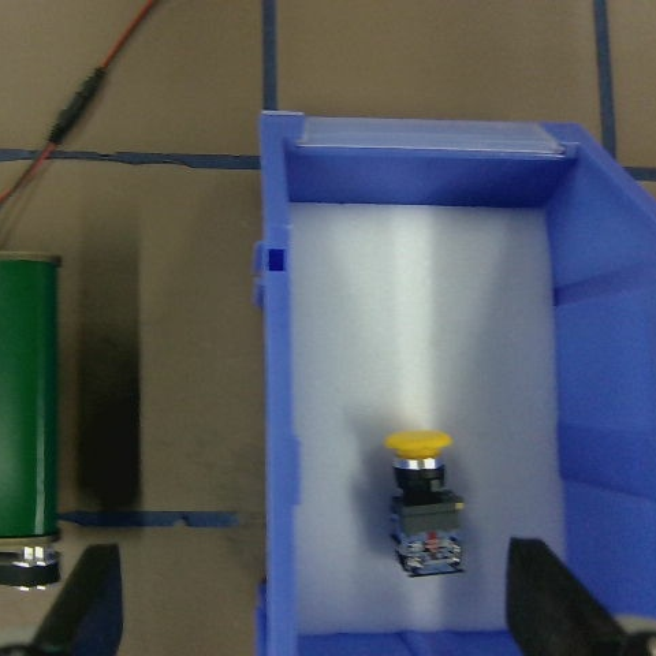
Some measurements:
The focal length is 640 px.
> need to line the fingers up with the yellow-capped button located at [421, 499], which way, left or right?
Right.
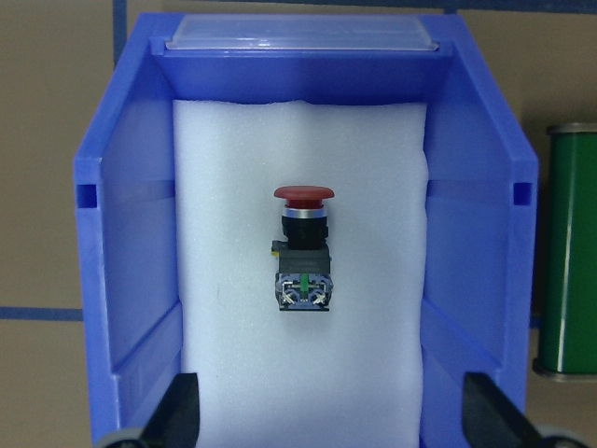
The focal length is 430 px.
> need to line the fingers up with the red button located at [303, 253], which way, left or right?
Left.
